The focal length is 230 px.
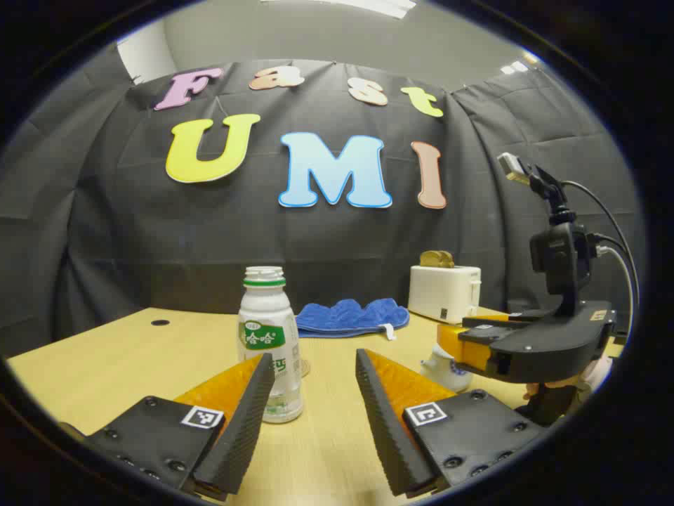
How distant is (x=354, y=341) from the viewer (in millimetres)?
464

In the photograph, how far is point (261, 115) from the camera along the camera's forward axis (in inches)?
25.92

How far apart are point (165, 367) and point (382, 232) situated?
0.698 meters

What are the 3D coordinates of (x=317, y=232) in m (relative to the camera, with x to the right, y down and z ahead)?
(-0.057, -0.070, 0.666)

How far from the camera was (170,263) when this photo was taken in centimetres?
58.1

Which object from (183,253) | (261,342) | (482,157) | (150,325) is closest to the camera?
(261,342)

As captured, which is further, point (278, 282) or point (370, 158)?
point (370, 158)

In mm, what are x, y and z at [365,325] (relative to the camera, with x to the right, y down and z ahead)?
(73, 199, 517)

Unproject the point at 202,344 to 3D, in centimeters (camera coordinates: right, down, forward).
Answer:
(-29.0, 23.0, 39.1)

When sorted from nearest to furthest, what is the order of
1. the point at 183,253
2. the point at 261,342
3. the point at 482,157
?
the point at 261,342 → the point at 183,253 → the point at 482,157

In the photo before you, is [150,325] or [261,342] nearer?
[261,342]

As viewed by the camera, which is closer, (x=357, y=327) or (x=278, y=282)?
(x=278, y=282)

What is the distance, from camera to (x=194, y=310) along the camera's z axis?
23.40 inches

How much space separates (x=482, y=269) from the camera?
794mm

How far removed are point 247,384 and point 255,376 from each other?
11 mm

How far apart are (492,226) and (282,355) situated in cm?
100.0

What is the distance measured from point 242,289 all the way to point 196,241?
229mm

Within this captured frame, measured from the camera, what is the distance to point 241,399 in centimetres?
7.8

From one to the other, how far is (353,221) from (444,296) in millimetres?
370

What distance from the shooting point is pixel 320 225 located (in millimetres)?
669

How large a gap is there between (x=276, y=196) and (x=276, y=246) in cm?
17.6

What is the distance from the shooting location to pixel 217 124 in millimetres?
628

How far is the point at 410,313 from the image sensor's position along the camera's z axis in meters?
0.678
